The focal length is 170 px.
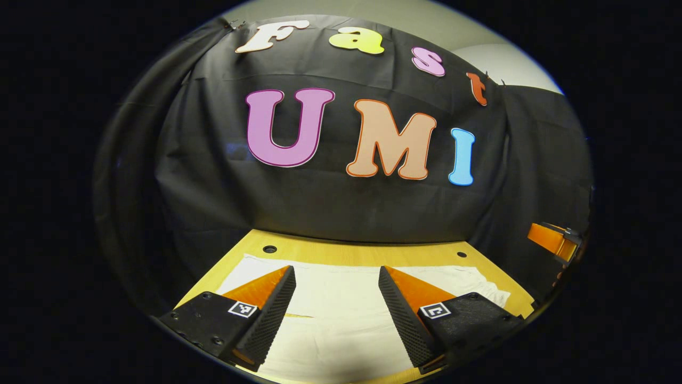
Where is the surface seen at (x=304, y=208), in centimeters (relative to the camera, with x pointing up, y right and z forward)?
(-4.5, -11.5, 53.0)

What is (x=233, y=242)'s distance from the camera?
56.9 cm

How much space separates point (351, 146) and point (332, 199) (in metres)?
0.186

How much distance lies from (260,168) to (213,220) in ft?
1.039

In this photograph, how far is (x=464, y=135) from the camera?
437mm

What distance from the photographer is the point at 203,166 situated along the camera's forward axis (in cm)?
44.0

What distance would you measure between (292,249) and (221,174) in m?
0.378

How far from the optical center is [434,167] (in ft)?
1.583

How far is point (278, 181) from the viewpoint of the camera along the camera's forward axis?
0.491 metres

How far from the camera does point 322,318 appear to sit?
26.3cm

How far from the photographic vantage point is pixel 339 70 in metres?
0.370

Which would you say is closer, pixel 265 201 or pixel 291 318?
pixel 291 318

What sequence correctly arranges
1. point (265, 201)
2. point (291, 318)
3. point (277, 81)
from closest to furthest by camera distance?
point (291, 318)
point (277, 81)
point (265, 201)

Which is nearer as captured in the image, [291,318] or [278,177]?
[291,318]

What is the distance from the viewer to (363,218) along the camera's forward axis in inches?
21.55

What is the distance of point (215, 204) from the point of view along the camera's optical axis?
499 mm

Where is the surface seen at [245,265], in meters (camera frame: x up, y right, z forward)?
(-0.220, -0.267, 0.386)

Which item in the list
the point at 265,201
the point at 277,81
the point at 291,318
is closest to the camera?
the point at 291,318

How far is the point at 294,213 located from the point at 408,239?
42.0 cm

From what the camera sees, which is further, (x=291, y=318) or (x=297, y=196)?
(x=297, y=196)

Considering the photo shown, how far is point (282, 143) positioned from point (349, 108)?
22.0 centimetres

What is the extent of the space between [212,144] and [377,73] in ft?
1.902

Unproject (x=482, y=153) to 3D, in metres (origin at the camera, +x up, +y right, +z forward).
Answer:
(0.178, 0.523, 0.450)
